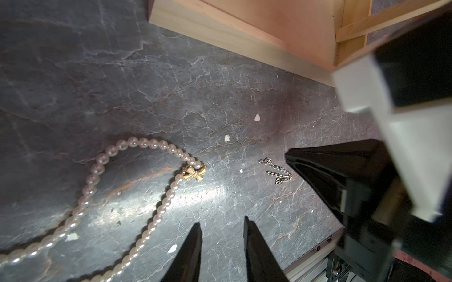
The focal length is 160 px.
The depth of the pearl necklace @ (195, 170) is 15.5cm.
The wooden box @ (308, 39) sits 22.4cm from the camera.
